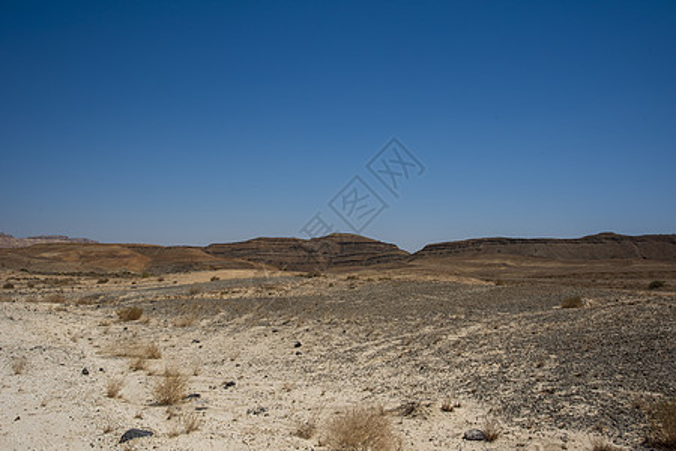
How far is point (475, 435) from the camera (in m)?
6.227
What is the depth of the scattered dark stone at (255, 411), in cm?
746.1
